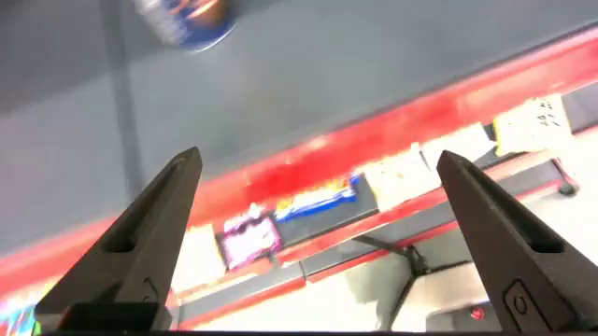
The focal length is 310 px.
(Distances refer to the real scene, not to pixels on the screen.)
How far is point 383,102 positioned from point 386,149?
1.46 inches

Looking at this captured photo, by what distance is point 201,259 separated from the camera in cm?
60.1

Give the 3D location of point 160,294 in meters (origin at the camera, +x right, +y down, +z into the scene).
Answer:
(-0.039, 0.034, 0.087)

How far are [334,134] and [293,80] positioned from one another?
0.188 feet

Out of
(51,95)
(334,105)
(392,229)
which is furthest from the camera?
(392,229)

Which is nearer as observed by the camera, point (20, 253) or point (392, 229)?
point (20, 253)

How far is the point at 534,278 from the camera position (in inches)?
2.89

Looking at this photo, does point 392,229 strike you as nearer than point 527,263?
No

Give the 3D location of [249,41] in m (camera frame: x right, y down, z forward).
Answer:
(-0.041, -0.114, 0.261)

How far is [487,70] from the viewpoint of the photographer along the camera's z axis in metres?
0.218

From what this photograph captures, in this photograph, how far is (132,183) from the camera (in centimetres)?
23.2

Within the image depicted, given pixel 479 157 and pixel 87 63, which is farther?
pixel 479 157

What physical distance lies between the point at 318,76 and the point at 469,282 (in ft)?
2.913

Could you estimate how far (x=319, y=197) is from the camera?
0.595 meters

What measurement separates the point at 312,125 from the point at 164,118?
0.398 ft

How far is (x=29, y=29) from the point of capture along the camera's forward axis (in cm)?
32.0

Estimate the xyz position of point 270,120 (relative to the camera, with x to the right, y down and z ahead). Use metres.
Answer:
(-0.020, -0.040, 0.230)

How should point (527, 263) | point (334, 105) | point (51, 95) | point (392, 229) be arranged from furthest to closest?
point (392, 229), point (51, 95), point (334, 105), point (527, 263)

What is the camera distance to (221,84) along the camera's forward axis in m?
0.250

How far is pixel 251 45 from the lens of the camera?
259mm

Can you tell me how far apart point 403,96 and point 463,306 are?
2.803 ft

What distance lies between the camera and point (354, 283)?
1003 millimetres
